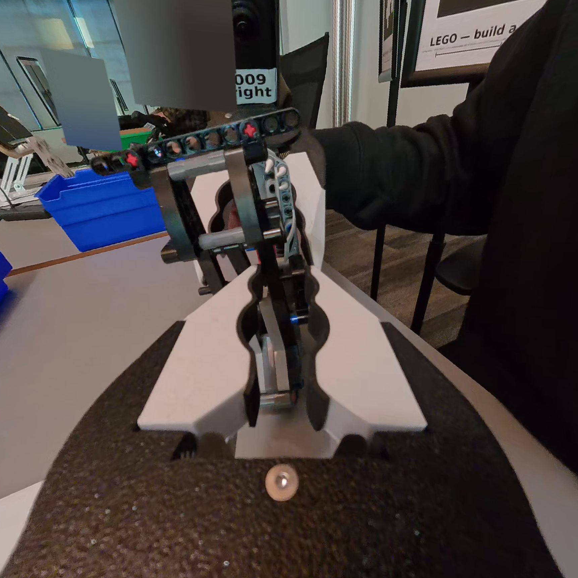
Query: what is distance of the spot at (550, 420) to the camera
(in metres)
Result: Roughly 0.162 metres.
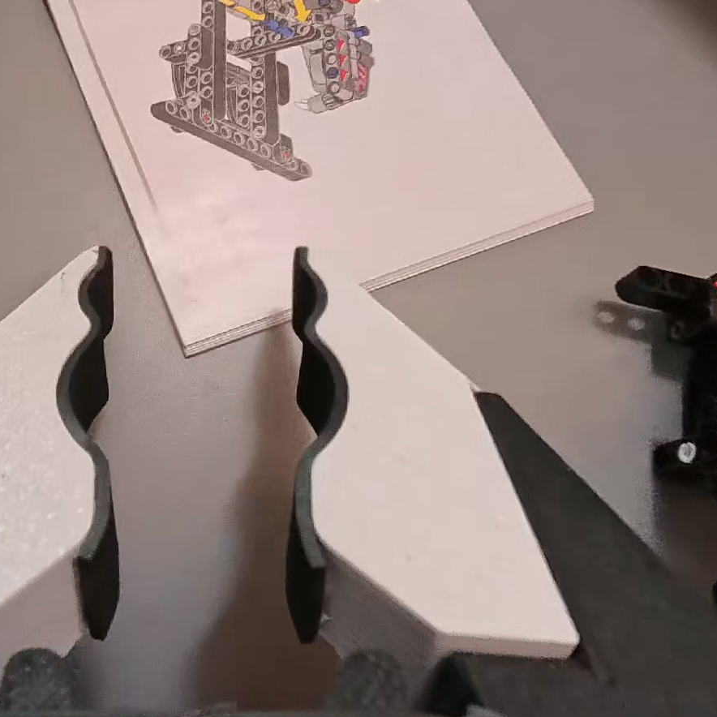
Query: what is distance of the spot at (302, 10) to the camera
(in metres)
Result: Roughly 0.199 metres.
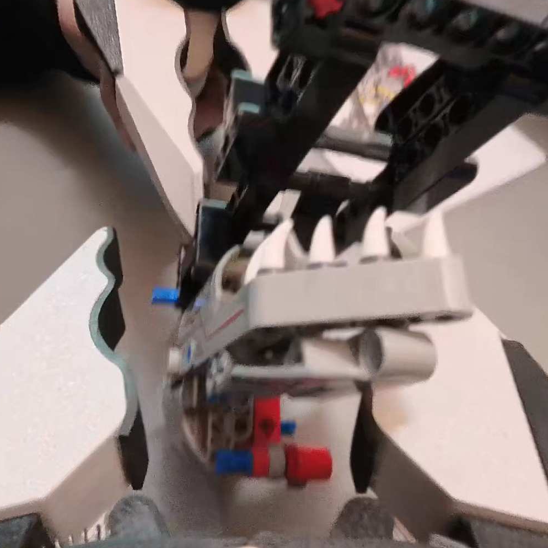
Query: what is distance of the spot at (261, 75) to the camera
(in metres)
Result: Roughly 0.161 metres.
